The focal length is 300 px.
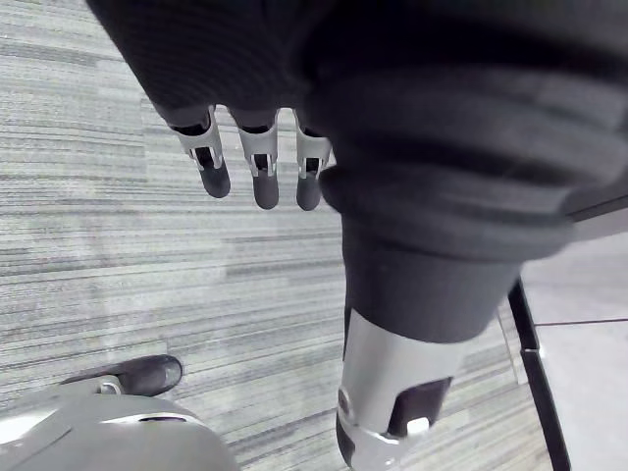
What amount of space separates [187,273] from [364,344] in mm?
604

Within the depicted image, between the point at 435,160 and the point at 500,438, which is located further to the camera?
the point at 500,438

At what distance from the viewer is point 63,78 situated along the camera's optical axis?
59.4 cm

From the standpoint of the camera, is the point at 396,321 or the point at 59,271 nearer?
the point at 396,321

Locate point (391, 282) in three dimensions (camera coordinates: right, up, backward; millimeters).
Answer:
(15, -8, -63)

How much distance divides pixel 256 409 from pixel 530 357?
0.891m

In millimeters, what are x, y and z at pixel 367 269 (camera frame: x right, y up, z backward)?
(10, -5, -65)

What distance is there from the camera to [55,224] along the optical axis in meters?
0.528

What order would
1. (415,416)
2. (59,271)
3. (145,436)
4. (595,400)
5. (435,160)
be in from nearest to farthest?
(435,160) < (415,416) < (145,436) < (59,271) < (595,400)

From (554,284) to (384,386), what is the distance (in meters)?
1.073

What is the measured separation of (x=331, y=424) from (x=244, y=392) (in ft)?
0.699

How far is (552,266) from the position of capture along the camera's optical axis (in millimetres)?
898

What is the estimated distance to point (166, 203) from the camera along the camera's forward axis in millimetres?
623

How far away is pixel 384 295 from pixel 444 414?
929mm

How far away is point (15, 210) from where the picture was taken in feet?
1.661

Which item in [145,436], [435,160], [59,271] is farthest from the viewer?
[59,271]

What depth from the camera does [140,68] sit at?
0.076 metres

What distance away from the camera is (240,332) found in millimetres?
626

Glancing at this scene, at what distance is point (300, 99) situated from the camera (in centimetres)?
6.1

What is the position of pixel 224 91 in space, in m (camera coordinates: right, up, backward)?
(-0.025, 0.040, -0.077)

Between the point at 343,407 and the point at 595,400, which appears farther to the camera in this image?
the point at 595,400

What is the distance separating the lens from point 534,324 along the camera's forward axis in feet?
3.130
